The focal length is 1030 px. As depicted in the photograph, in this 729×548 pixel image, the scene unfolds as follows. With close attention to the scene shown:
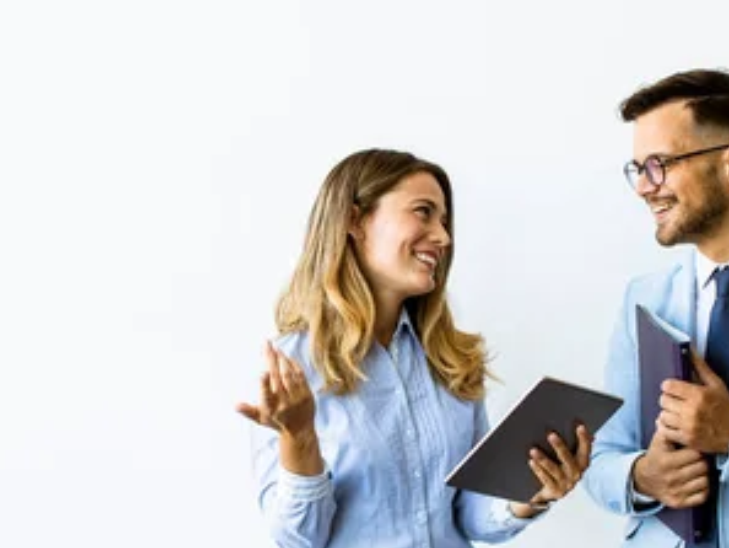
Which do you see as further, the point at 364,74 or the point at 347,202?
the point at 364,74

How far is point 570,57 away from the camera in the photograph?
92.8 inches

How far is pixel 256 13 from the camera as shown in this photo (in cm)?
239

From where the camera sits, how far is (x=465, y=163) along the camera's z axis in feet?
7.66

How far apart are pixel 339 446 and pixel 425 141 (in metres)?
0.86

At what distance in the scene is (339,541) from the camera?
172 cm

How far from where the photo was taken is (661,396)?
5.71ft

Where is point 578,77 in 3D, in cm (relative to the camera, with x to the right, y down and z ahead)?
(48, -44, 235)

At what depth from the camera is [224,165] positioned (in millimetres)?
2356

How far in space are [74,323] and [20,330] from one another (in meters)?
0.13

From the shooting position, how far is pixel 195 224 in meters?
2.35

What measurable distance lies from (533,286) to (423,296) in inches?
18.4

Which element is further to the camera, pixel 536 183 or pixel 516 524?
pixel 536 183

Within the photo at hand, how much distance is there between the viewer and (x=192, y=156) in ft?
7.77

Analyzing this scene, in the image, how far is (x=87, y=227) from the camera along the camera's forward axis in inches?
93.2

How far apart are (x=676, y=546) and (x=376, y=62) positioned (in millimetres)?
1224

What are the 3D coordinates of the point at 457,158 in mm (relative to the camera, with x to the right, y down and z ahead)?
(209, -260, 2337)

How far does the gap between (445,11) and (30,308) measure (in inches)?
46.4

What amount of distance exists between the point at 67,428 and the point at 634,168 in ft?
4.49

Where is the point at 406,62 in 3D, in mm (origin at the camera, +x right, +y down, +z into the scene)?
(94, -483, 2369)

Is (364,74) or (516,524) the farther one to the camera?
(364,74)
